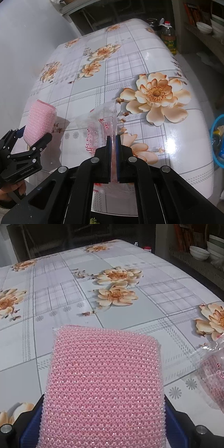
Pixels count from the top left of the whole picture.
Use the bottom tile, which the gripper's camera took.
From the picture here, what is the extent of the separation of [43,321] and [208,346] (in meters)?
0.251

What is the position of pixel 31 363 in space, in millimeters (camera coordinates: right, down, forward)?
(-103, 33, 183)

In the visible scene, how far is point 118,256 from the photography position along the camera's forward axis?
1.425 ft

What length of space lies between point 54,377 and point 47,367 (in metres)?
0.095

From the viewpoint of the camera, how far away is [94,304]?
0.260 m

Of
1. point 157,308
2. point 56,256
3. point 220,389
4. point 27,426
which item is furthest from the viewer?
point 56,256

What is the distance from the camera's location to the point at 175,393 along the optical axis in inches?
5.96

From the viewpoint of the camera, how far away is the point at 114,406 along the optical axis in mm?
85

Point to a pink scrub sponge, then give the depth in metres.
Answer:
[105,397], 0.087 metres

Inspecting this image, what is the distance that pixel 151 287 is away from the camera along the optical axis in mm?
296

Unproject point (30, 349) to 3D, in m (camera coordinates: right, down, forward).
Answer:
(-0.112, 0.016, 0.199)

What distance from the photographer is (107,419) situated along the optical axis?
8.0cm

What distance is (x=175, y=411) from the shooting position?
0.085 meters

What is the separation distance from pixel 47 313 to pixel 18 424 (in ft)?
0.706

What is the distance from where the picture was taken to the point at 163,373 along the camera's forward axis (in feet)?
0.556

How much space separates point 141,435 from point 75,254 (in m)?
0.544

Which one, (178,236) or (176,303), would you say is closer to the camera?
(176,303)

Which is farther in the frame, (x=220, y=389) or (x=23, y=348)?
(x=23, y=348)
